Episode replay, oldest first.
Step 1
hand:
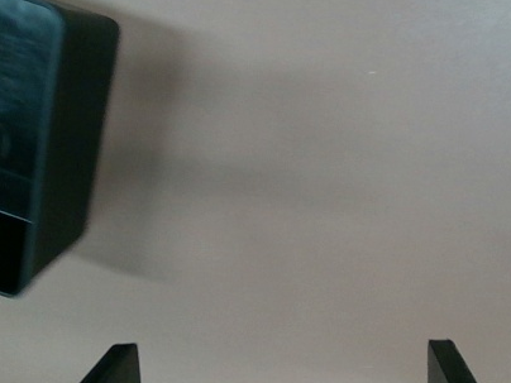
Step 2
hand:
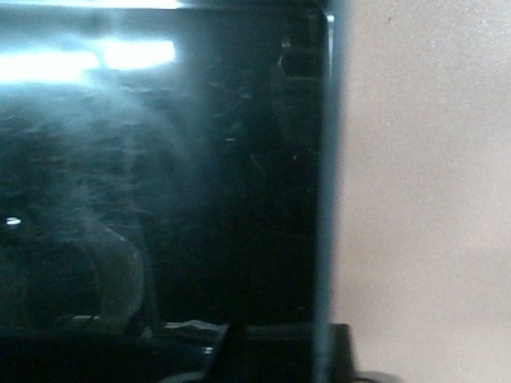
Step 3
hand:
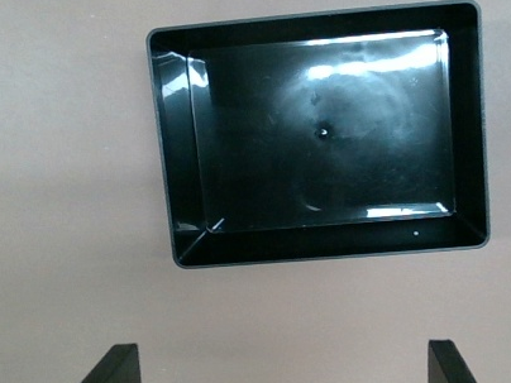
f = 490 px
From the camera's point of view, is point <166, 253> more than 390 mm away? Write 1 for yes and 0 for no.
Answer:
1
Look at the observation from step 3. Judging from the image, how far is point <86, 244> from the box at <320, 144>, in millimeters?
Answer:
approximately 318 mm
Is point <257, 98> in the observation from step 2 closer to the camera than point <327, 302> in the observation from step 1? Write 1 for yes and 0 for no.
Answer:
1
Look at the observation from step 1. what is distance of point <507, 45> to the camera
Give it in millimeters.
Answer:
approximately 368 mm
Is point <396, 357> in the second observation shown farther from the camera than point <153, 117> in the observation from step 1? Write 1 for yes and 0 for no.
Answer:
0
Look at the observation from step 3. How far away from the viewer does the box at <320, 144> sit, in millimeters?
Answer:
approximately 575 mm
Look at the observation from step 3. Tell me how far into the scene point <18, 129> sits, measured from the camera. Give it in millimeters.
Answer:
approximately 631 mm
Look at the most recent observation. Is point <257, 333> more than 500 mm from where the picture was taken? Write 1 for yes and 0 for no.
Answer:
1
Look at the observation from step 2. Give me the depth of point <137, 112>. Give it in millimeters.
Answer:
approximately 226 mm
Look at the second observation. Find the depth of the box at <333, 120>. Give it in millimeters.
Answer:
approximately 141 mm
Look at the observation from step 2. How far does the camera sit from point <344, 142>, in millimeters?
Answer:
approximately 210 mm
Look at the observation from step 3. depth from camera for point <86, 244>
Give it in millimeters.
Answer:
approximately 644 mm
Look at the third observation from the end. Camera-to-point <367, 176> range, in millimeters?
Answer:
approximately 429 mm
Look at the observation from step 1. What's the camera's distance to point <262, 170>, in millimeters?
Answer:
approximately 452 mm
